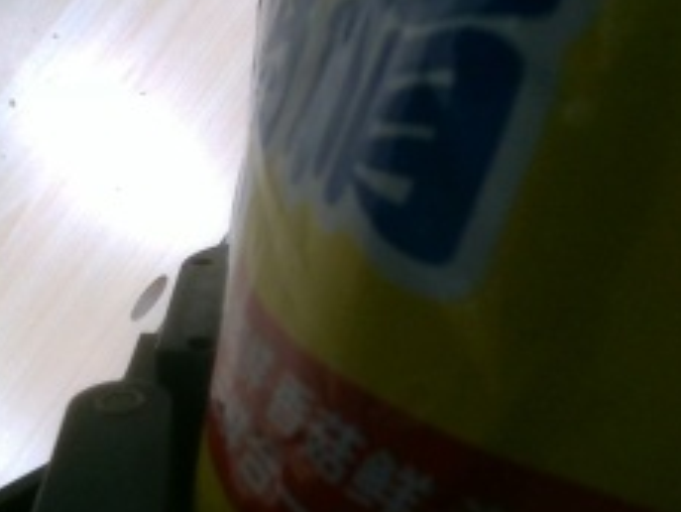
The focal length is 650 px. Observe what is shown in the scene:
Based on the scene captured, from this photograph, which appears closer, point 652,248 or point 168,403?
point 652,248

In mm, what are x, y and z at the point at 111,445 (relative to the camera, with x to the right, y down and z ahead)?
(-27, 22, 72)

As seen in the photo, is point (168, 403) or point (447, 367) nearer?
point (447, 367)

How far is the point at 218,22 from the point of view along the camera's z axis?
0.410m

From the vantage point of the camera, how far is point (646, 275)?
0.169 feet

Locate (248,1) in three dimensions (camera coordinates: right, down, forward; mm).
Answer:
(-62, -170, 426)

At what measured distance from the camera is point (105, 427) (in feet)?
0.246

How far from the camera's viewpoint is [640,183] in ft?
0.165

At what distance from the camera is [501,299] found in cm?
5.3

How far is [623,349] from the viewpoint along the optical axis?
5.3cm

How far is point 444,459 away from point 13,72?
0.919ft

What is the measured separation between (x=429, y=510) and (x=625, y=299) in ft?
0.078

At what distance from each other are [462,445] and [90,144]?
36.3cm

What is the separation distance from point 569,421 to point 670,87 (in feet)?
0.085

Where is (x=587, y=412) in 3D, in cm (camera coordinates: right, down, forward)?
(1.9, 1.2, 5.4)

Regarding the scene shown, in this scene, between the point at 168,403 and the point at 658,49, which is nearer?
the point at 658,49

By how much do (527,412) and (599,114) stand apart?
0.077 ft

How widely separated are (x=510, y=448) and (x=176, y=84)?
1.322ft

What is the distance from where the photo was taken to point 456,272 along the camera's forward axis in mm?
54

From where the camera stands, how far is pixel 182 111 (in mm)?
453

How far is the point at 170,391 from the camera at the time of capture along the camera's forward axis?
8.9 centimetres
